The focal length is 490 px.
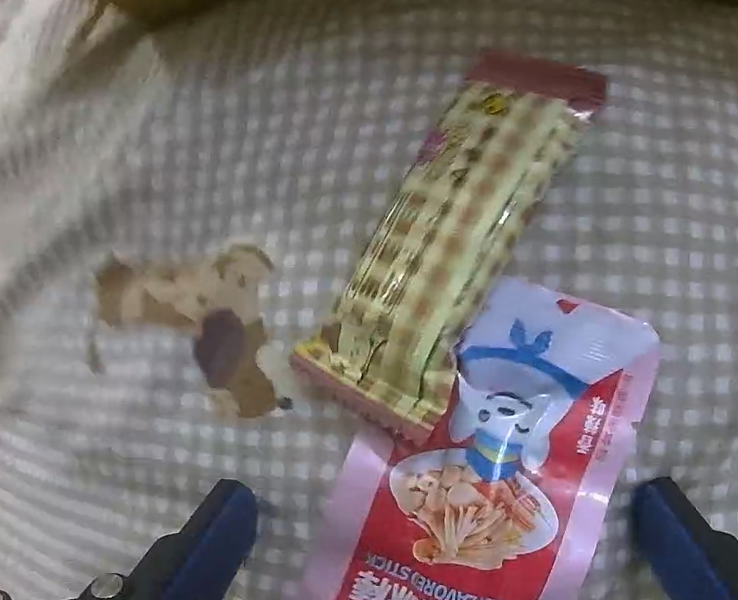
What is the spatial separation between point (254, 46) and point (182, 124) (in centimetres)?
3.5

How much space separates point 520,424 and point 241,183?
9.3 cm

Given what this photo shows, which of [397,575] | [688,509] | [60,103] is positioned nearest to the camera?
[688,509]

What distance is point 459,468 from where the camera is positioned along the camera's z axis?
0.092 m

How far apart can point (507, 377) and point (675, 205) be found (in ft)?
0.189

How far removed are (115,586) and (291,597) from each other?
45 mm

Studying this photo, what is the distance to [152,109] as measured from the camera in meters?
0.148

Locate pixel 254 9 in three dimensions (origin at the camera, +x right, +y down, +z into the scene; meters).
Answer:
(-0.045, -0.104, 0.149)

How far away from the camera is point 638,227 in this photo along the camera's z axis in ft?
0.317

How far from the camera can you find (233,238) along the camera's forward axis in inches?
4.87

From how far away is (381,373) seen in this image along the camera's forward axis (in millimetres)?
98

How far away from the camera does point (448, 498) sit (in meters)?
0.091

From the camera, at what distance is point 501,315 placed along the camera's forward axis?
0.098 meters

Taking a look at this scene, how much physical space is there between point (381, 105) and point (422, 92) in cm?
1.1

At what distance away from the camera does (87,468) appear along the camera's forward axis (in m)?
0.124

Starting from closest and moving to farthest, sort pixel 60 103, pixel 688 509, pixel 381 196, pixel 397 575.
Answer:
pixel 688 509, pixel 397 575, pixel 381 196, pixel 60 103

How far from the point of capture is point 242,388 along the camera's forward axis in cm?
11.4

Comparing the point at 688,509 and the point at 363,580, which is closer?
the point at 688,509

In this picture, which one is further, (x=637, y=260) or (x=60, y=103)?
(x=60, y=103)

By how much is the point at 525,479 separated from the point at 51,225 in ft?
0.563

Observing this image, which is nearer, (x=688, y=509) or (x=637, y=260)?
(x=688, y=509)

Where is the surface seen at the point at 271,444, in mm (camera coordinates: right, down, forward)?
(-23, 33, 108)

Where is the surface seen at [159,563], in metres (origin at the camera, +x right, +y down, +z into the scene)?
(-0.040, 0.046, 0.073)
